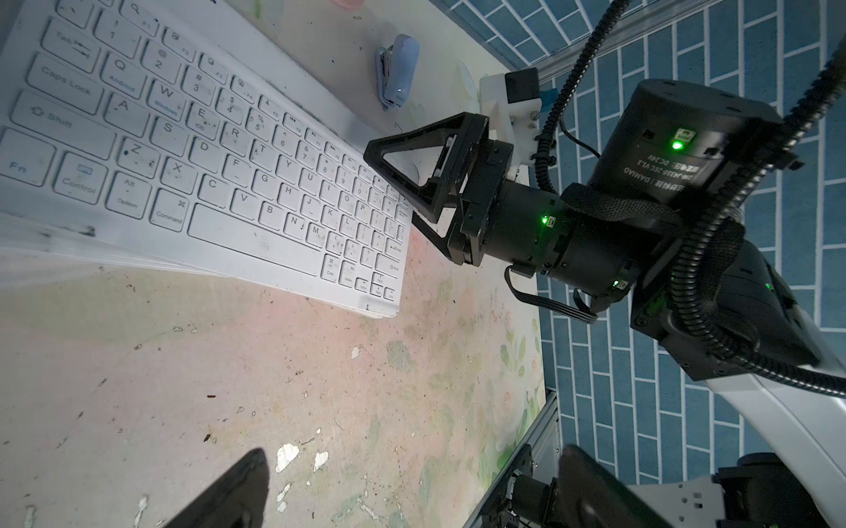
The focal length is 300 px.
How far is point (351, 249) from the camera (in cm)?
25.8
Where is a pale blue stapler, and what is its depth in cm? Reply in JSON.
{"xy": [398, 68], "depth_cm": 30.8}
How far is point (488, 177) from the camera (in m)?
0.189
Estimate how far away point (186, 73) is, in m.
0.185
